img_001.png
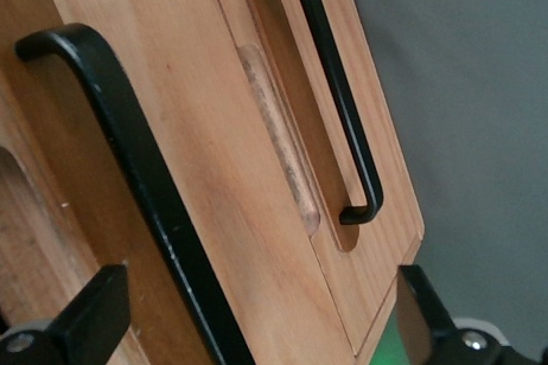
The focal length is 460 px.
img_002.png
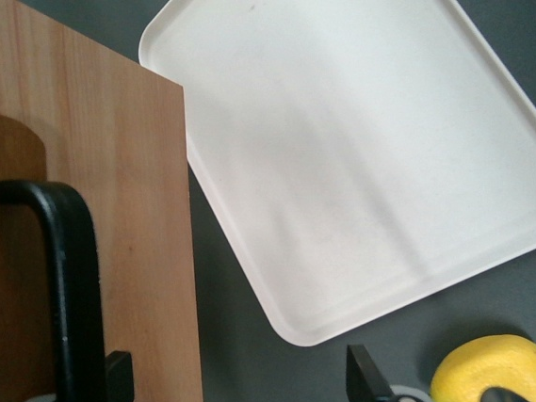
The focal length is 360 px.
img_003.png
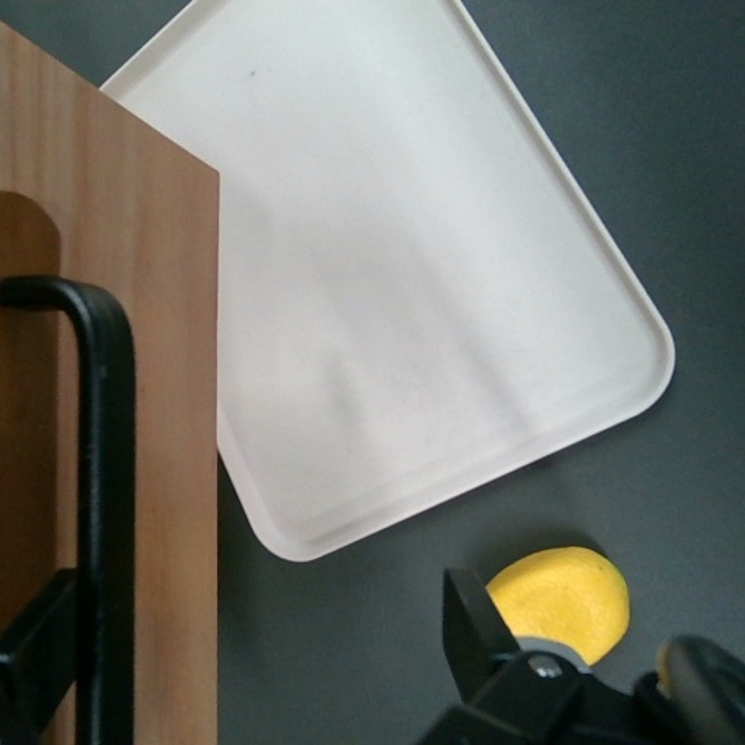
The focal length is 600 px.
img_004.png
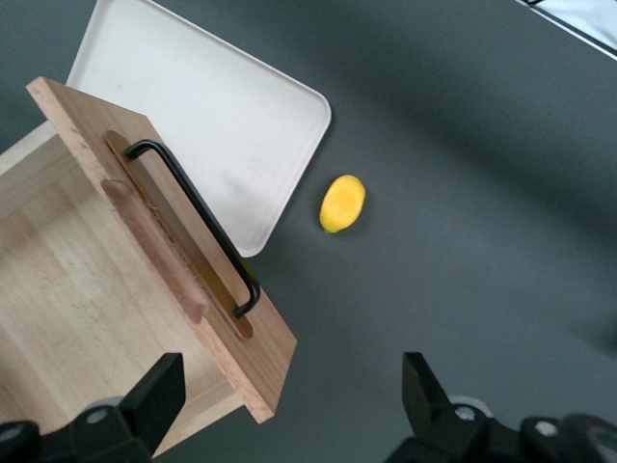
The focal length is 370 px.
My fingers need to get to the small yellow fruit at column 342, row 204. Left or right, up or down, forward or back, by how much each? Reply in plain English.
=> To get to the small yellow fruit at column 342, row 204: 1.9 in to the right, 1.7 in up and 14.4 in forward.
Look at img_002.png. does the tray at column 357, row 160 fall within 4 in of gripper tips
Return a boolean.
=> False
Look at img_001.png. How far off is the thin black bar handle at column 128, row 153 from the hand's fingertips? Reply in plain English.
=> The fingertips are 2.3 in from the thin black bar handle at column 128, row 153.
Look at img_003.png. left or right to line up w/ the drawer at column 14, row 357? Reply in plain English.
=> left
